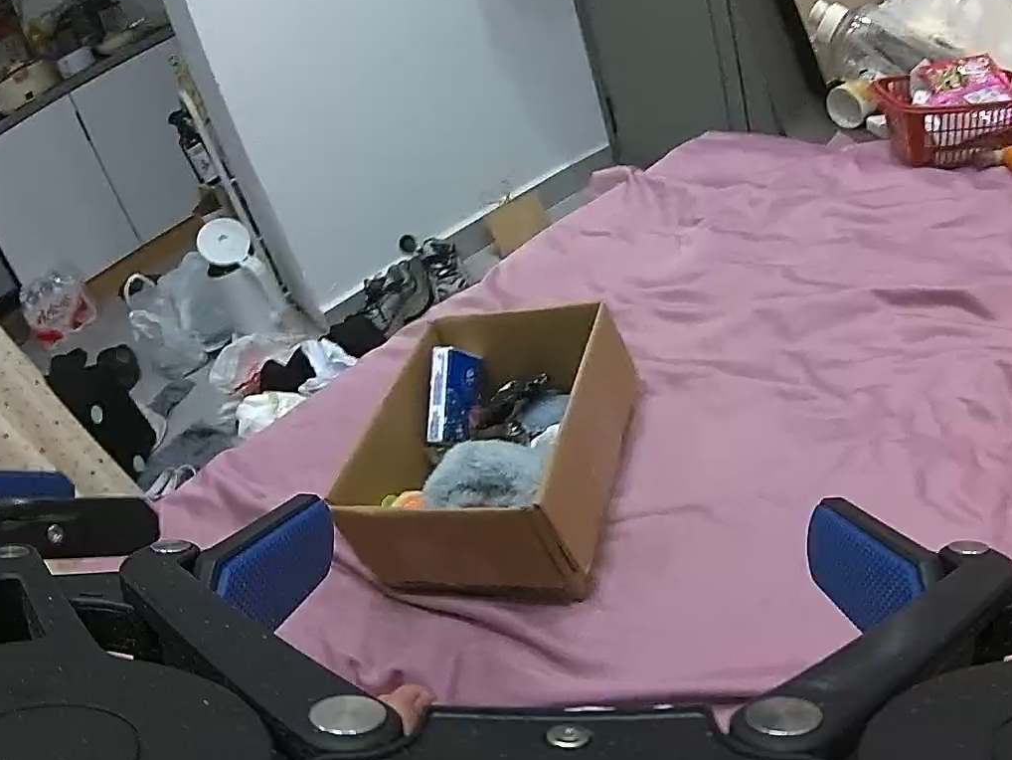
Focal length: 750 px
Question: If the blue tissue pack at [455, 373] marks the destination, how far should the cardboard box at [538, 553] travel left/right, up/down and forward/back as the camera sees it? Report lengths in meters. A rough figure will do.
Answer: left 0.07 m / up 0.09 m / forward 0.15 m

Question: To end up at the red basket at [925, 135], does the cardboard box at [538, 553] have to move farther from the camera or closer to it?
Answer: farther

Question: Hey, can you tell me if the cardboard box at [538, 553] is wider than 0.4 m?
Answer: no

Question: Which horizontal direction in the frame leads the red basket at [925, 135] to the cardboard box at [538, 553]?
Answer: left

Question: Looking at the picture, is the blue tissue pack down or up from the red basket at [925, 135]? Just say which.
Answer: down

